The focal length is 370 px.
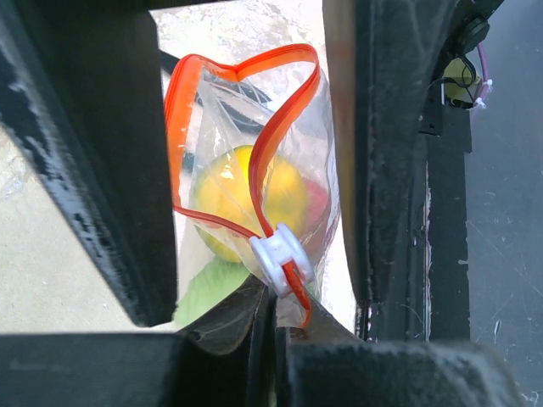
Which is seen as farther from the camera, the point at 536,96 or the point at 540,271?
the point at 536,96

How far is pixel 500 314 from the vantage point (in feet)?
1.234

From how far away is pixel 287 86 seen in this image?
0.456m

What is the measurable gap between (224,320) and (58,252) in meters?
0.332

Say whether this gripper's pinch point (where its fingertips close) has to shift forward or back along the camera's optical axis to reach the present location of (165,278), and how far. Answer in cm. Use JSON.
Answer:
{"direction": "back", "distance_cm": 7.4}

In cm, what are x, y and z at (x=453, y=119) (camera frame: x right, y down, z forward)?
(23.8, -10.9, 46.0)

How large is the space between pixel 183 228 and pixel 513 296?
369 millimetres

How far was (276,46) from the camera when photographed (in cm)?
47.9

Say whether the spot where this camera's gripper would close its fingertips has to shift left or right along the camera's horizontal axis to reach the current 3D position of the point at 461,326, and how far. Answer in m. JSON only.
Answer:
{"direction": "right", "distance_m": 0.195}

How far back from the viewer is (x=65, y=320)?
1.107 ft

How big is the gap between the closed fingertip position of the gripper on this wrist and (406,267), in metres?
0.280

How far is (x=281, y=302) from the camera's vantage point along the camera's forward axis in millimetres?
96

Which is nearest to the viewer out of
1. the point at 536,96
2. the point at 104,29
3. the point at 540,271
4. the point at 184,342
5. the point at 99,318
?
the point at 184,342

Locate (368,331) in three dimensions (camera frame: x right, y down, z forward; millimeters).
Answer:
(98, 129, 360)

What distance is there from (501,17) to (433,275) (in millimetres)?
442

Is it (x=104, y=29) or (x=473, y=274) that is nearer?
(x=104, y=29)

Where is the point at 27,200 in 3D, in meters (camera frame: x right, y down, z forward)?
(-0.237, -0.003, 0.371)

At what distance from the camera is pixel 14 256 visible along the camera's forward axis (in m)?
0.352

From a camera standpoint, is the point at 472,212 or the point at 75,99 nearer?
the point at 75,99

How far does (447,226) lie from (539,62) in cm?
33.1

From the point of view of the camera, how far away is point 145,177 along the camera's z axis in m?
0.070

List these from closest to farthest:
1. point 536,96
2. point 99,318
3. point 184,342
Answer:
point 184,342, point 99,318, point 536,96

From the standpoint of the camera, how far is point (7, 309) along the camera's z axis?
33.6 cm

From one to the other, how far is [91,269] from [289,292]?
1.024ft

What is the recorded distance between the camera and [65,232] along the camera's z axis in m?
0.364

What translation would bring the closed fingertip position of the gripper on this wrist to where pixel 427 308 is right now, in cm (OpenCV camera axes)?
(16.0, 8.5, 22.2)

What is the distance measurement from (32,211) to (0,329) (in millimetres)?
108
